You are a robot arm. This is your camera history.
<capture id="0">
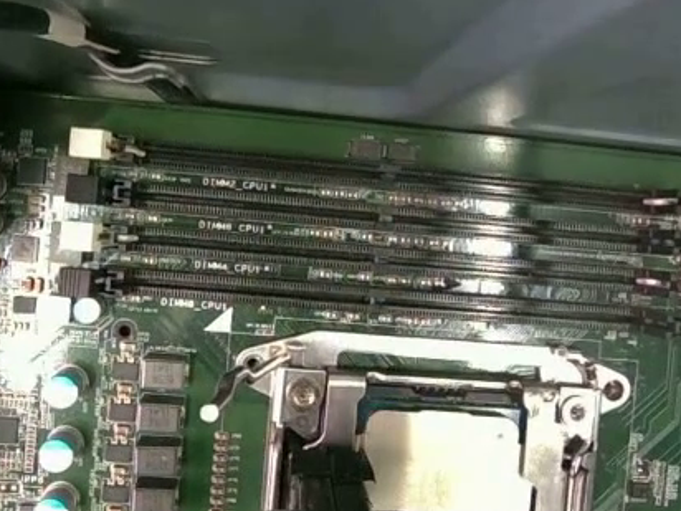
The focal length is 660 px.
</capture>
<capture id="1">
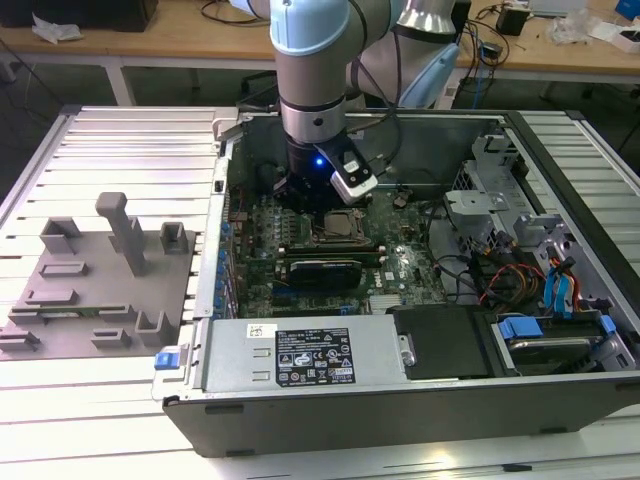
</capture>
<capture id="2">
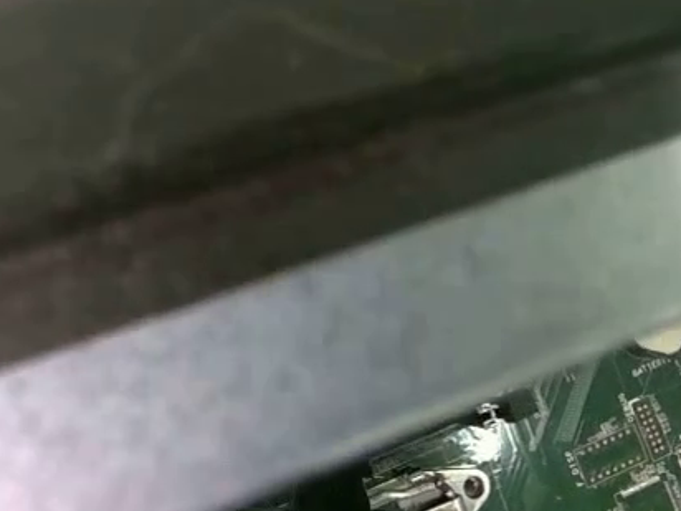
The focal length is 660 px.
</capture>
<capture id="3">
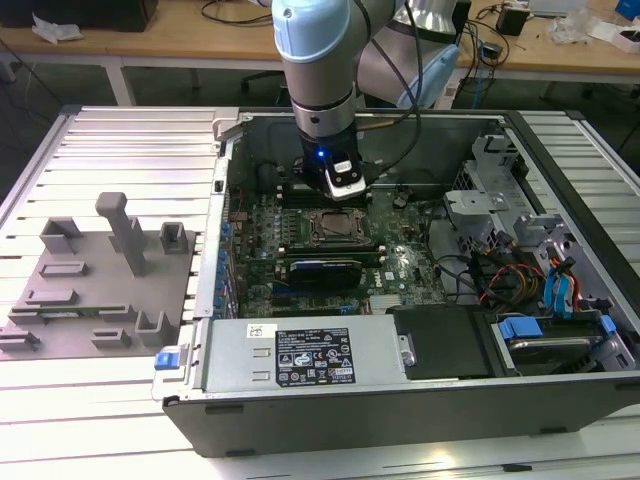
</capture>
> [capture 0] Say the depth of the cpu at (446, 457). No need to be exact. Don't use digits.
Seventeen centimetres
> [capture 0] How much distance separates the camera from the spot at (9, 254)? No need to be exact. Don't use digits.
Fifteen centimetres
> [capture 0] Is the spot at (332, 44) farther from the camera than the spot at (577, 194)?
No
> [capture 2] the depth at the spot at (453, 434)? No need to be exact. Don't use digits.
Eighteen centimetres
